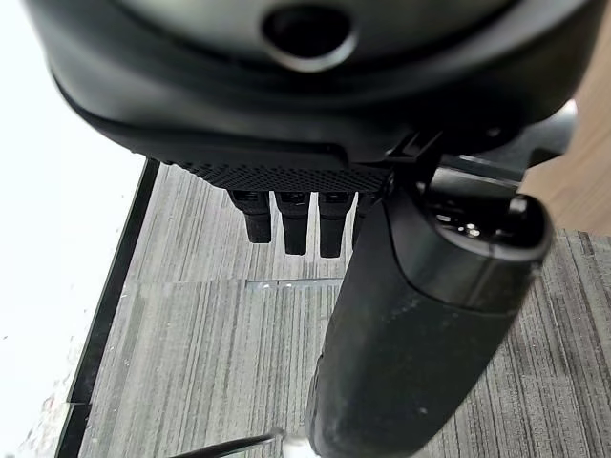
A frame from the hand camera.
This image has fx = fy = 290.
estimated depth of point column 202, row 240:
718mm
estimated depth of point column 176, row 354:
608mm
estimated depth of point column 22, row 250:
532mm
